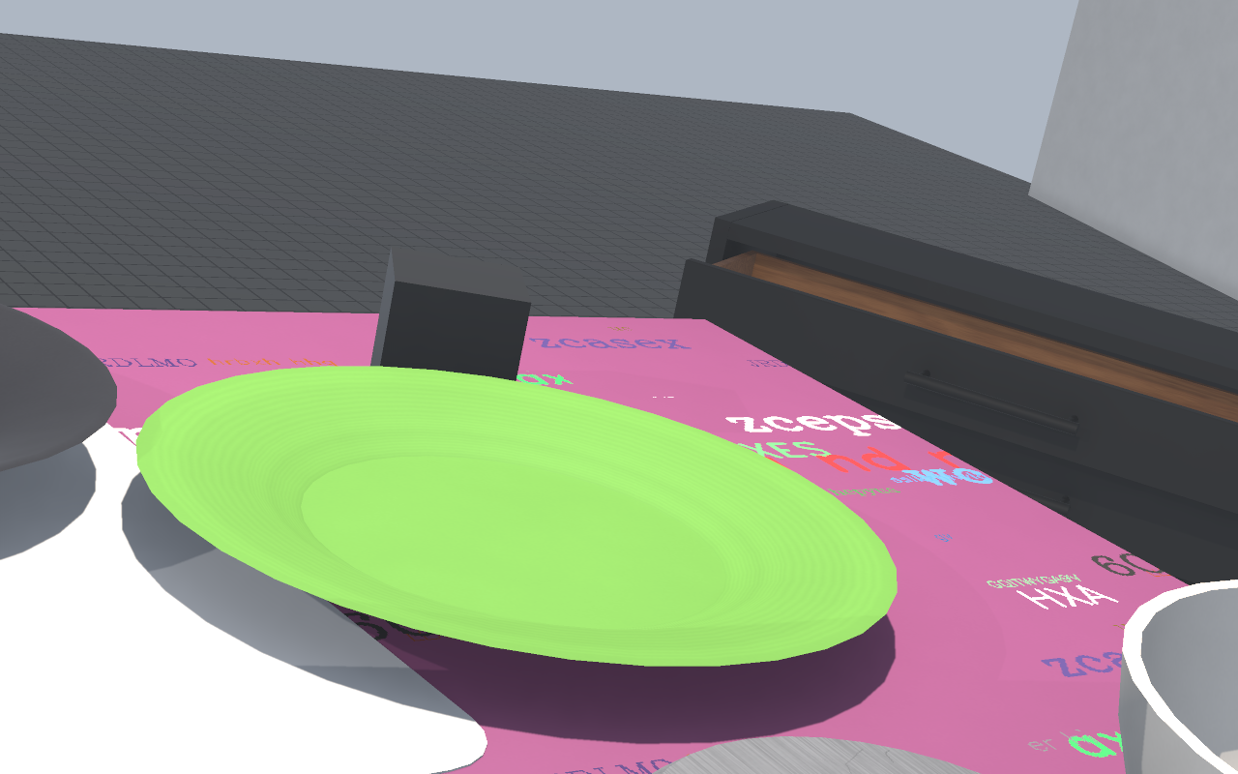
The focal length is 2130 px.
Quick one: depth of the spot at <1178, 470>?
1.8 meters

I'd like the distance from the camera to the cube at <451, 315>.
0.5 meters

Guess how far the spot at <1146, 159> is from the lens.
5.3 meters

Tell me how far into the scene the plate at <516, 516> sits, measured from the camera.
0.5 meters

